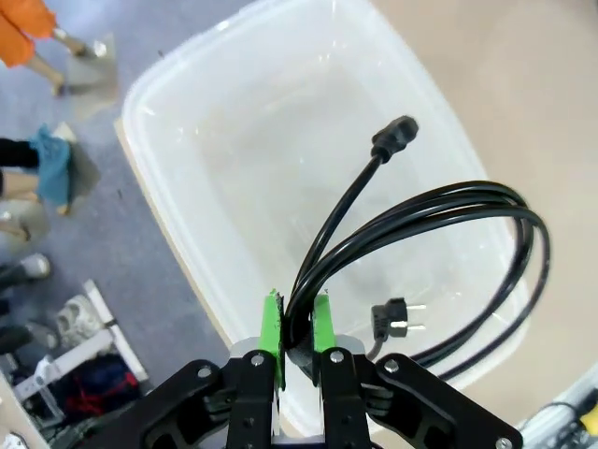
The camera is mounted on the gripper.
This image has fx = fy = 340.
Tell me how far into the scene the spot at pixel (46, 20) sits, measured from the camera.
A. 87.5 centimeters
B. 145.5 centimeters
A. 87.5 centimeters
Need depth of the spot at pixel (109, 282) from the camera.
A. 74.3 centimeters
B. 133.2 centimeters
B. 133.2 centimeters
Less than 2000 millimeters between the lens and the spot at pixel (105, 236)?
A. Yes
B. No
A. Yes
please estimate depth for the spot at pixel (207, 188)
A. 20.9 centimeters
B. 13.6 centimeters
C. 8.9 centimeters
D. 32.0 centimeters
D. 32.0 centimeters
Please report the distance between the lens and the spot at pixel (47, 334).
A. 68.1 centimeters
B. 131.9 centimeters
B. 131.9 centimeters
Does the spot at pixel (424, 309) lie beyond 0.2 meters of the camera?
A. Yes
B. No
A. Yes
